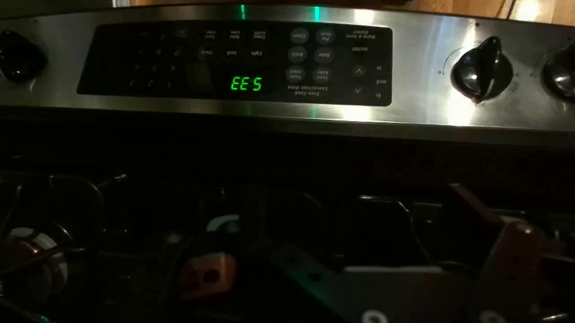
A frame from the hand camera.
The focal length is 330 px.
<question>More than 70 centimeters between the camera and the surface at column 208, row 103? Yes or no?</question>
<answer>No.</answer>
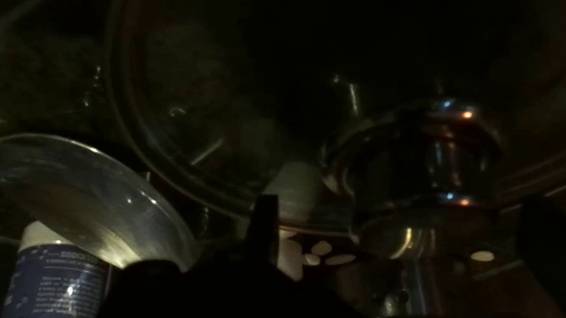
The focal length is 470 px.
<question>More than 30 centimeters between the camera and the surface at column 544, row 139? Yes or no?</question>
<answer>No.</answer>
